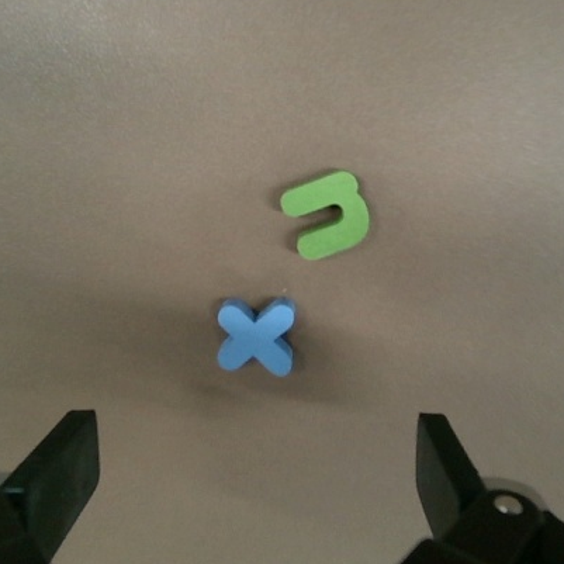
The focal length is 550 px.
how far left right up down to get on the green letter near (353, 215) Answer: 2.9 cm to the right; 6.9 cm up
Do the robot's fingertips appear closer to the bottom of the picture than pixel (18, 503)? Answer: no
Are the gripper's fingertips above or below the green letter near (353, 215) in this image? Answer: below
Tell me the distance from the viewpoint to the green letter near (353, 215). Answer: about 16.5 cm
